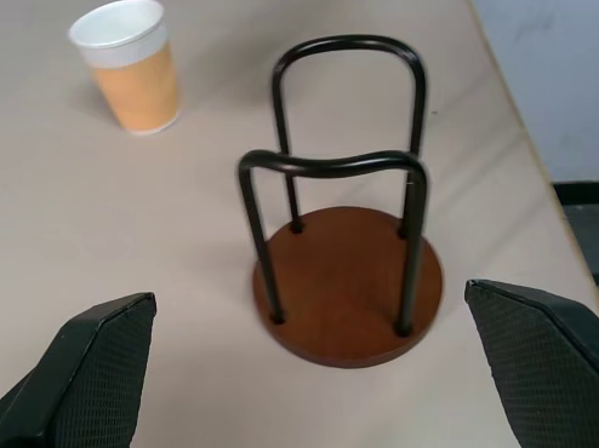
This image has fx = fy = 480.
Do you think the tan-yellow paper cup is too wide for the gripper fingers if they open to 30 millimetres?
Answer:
Yes
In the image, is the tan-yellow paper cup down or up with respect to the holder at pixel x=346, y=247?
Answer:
up
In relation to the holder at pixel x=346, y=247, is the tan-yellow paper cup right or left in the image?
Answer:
left
